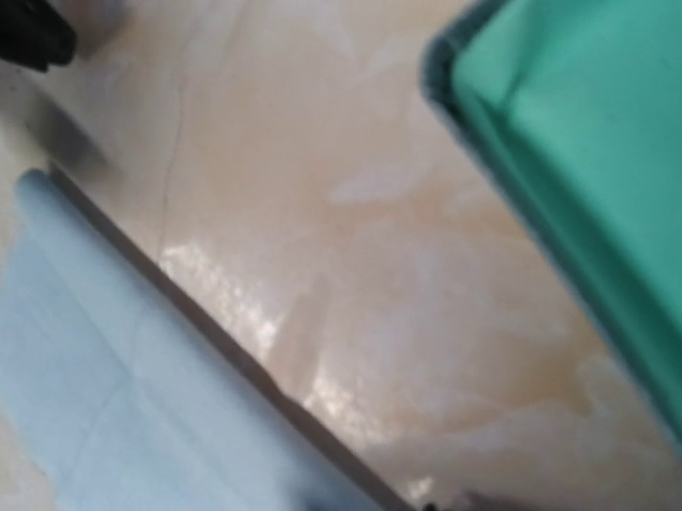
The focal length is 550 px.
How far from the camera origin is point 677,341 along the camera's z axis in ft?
0.257

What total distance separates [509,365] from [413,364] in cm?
1.8

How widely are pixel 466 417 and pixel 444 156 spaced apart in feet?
0.154

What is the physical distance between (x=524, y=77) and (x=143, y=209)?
0.091m

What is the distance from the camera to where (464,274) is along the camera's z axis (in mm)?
95

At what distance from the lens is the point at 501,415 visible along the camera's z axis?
9.1 centimetres

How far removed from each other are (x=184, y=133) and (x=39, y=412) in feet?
0.308

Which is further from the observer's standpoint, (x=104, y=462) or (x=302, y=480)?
(x=104, y=462)

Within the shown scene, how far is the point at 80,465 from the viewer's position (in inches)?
5.37

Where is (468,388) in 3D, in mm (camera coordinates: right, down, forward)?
(22, 23, 94)

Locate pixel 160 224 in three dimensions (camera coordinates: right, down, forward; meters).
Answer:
(-0.043, -0.007, 0.126)

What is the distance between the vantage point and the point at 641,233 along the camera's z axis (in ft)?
0.268

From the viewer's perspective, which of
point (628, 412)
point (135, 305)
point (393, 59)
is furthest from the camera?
point (135, 305)

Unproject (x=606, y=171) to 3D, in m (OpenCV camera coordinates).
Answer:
(0.044, -0.014, 0.085)

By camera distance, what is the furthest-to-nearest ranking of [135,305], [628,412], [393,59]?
[135,305] > [393,59] > [628,412]

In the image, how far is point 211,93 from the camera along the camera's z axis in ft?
0.395

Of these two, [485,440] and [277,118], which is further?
[277,118]

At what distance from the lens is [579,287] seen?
0.273ft

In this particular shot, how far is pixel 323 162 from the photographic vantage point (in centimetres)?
10.8

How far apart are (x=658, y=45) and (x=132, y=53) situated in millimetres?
121

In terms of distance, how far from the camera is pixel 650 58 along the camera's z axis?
0.082 meters

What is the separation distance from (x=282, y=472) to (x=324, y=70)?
0.274 ft
